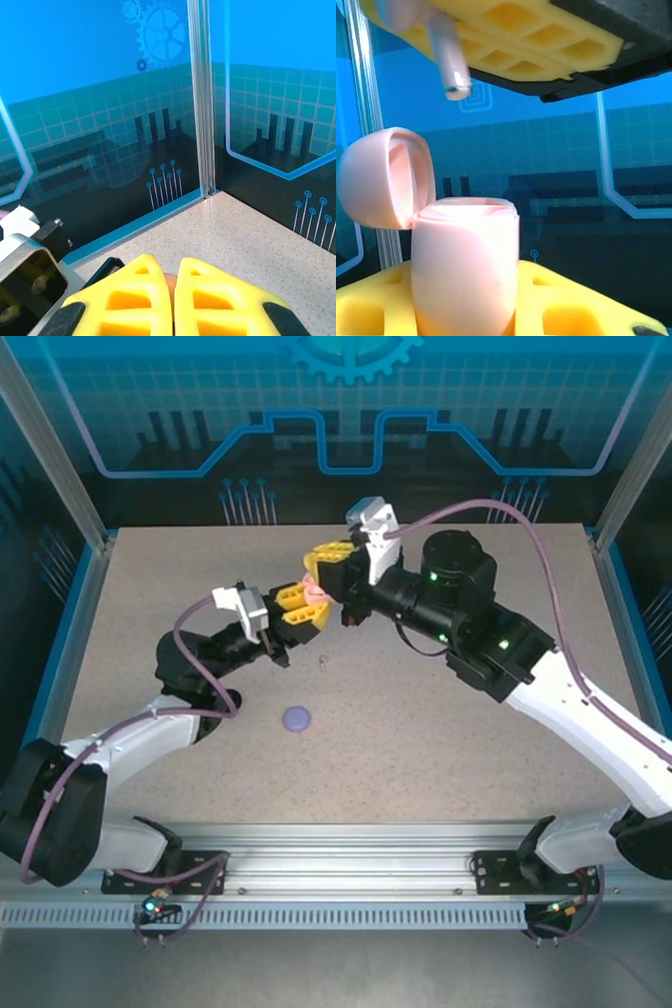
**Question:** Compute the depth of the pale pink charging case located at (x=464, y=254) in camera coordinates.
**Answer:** 2.4 inches

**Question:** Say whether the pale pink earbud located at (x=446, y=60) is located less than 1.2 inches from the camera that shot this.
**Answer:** no

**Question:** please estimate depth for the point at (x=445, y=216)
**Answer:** 2.5 inches

